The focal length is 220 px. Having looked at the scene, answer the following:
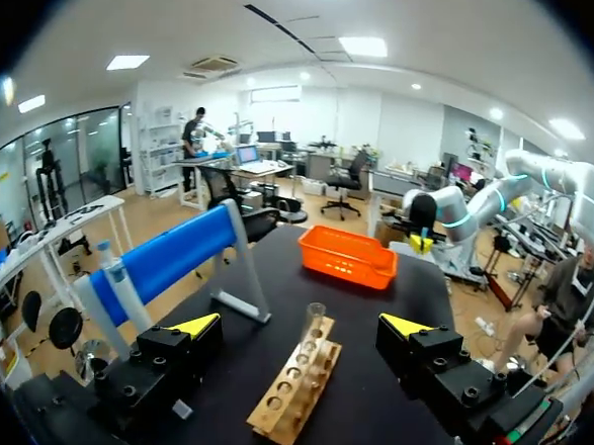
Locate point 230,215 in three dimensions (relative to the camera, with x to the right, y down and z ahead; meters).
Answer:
(-0.118, -0.013, 0.367)

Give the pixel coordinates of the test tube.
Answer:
[313,325]

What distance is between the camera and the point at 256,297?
43.2 centimetres

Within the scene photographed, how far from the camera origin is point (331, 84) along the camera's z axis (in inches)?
175.02

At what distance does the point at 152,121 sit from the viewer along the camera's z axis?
11.066 feet

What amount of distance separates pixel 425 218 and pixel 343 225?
7.872 ft

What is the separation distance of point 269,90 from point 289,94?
65.0cm

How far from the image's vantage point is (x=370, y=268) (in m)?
0.553

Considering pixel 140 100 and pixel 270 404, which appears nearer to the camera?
pixel 270 404

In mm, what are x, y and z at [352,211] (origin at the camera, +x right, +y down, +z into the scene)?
(870, -172, 3294)

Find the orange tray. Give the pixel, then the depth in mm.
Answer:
[349, 258], 565 mm

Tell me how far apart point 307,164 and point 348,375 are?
4.037m

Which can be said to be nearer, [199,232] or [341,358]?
[199,232]

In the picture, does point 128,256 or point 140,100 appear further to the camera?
point 140,100

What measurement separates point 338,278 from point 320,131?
5175mm

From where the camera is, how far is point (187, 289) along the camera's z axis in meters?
1.557

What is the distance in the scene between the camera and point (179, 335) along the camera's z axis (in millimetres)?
69

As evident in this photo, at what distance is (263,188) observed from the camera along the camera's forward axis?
293.1cm

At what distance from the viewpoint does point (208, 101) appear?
14.770 feet
